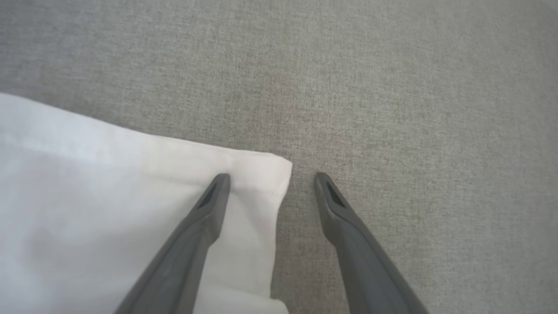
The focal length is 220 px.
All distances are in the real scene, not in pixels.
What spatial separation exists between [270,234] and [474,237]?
110 millimetres

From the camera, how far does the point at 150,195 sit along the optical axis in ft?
0.30

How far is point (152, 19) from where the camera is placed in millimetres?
97

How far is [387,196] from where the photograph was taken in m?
0.10

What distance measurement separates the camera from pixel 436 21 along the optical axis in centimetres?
12.4

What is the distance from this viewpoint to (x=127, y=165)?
0.09m

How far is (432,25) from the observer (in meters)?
0.12

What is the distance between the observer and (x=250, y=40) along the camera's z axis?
0.10 meters

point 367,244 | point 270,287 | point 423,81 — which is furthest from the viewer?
point 423,81

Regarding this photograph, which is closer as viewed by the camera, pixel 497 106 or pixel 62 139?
pixel 62 139

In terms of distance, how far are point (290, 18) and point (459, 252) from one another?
149mm

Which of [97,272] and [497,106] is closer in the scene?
[97,272]

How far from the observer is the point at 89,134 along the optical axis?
8.8 centimetres

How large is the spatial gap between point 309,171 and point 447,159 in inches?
3.04

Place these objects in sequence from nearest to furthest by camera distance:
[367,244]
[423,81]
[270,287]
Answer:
[367,244], [270,287], [423,81]

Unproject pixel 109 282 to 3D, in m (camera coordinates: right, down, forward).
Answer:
(-0.067, 0.043, 0.081)

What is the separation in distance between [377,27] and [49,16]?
0.540ft

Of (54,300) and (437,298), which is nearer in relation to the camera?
(54,300)

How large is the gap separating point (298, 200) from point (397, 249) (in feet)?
0.18

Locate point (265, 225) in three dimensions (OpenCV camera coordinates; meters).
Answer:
(-0.006, 0.022, 0.091)

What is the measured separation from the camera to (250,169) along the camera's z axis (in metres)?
0.09

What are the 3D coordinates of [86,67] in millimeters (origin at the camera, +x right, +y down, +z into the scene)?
(-85, -46, 90)

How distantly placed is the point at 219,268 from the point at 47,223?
0.07m
